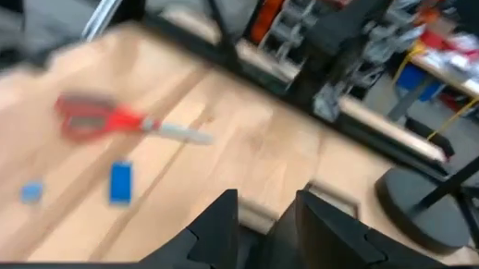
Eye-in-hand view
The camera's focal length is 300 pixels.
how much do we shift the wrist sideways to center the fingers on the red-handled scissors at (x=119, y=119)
left by 154 millimeters
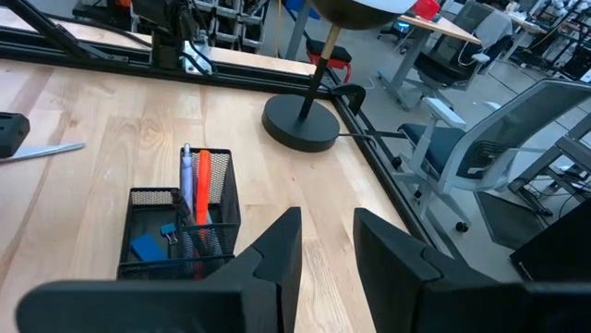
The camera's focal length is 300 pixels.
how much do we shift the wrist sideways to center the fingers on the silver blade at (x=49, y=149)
left by 325 millimeters
